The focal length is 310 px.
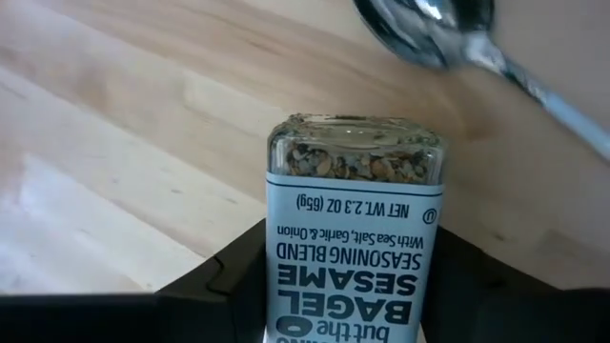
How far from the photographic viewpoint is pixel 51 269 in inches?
8.48

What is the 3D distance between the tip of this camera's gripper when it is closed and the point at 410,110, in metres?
0.051

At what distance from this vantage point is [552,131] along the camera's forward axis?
0.101 metres

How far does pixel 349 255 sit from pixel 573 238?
0.294 feet

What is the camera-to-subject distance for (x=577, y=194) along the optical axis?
0.339ft

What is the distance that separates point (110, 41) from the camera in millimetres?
154

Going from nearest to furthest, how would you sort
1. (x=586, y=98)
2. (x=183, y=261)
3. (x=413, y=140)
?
1. (x=413, y=140)
2. (x=586, y=98)
3. (x=183, y=261)

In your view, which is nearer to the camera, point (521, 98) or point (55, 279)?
point (521, 98)

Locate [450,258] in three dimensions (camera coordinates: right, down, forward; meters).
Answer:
(0.033, 0.020, 0.072)

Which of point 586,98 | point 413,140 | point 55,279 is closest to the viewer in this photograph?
point 413,140

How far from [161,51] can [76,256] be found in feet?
0.498

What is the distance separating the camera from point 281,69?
0.128 meters

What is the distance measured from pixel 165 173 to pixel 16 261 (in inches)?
6.72

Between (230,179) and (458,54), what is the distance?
0.353ft

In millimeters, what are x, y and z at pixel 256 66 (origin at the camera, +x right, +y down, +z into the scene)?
(-22, -46, 131)

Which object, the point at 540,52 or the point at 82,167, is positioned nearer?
the point at 540,52

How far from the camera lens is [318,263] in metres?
0.074

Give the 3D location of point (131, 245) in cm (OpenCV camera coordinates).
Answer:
(-10.5, 4.2, 18.2)

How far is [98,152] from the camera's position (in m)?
0.174

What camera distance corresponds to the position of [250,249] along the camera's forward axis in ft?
0.259

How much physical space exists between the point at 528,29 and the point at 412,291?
9.0 cm

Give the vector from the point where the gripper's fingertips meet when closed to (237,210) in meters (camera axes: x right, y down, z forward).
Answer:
(-0.044, -0.002, 0.042)

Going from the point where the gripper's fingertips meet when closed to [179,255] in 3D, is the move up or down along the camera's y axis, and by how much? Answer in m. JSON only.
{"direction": "down", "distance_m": 0.026}

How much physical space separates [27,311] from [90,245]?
0.194 meters

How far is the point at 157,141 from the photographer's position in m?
0.158

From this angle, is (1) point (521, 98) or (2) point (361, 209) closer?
(2) point (361, 209)

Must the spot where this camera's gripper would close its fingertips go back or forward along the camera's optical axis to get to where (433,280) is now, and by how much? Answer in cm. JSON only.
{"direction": "back", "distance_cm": 3.3}
